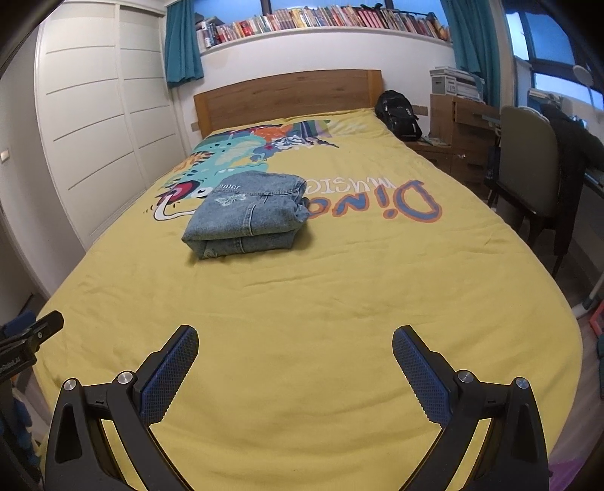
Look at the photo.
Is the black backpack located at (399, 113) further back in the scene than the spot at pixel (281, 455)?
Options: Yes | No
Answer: Yes
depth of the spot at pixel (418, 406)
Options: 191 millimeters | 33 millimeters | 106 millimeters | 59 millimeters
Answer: 191 millimeters
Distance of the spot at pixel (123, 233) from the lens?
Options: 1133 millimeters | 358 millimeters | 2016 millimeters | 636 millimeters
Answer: 636 millimeters
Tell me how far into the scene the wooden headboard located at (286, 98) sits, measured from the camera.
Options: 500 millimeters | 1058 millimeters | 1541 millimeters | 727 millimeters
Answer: 1541 millimeters
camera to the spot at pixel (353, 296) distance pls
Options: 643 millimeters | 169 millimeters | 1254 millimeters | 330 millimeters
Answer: 330 millimeters
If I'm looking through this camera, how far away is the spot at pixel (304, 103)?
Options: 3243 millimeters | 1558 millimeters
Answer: 1558 millimeters
